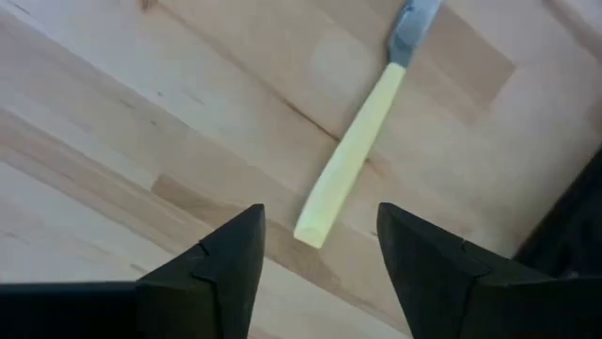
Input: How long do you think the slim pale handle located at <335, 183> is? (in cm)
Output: around 11.1 cm
